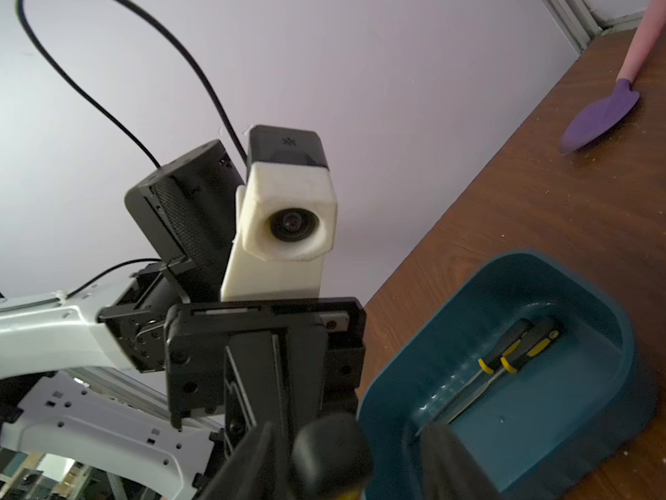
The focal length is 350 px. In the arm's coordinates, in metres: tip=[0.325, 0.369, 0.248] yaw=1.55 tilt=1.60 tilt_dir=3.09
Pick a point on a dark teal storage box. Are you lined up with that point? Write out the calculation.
Dark teal storage box: at (557, 415)
Spot straight below the gripper: (348, 449)
Gap right in the picture ~ 0.006 m
Gap up in the picture ~ 0.141 m
Picture right, in the arm's axes = (cos(yaw), sin(yaw)) = (cos(1.55), sin(1.55)) = (0.021, 1.000)
Picture up, in the arm's axes = (-sin(yaw), cos(yaw)) = (-1.000, 0.021)
Move = gap right * picture right + gap up * picture up = 0.006 * (0.021, 1.000) + 0.141 * (-1.000, 0.021) = (-0.141, 0.009) m
New position = tip + move = (0.325, 0.369) + (-0.141, 0.009) = (0.184, 0.378) m
Distance to move = sqrt((-0.141)**2 + 0.009**2) = 0.141 m
Lined up (within 0.02 m)? 0.141 >= 0.02, so no
